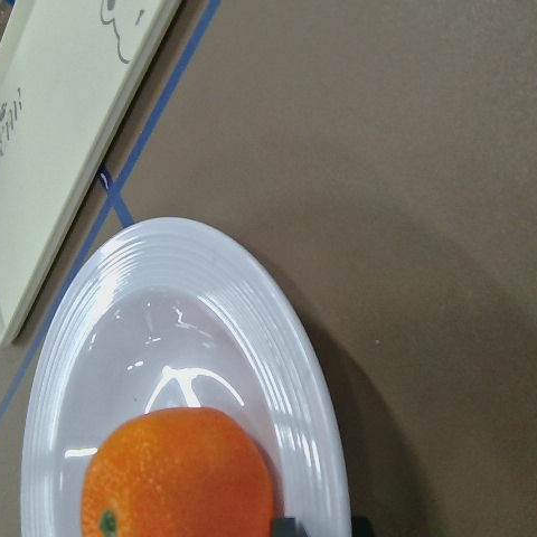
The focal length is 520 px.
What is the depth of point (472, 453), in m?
0.150
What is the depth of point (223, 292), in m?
0.177
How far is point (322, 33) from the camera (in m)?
0.214
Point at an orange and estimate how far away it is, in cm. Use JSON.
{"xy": [180, 472], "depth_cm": 15.6}
